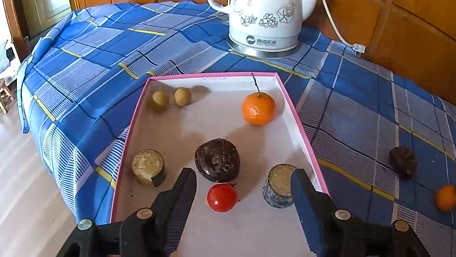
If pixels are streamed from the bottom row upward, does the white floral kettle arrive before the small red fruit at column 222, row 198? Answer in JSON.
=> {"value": "no"}
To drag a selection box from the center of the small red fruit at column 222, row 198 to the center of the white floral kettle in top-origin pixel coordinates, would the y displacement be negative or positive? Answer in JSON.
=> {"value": "negative"}
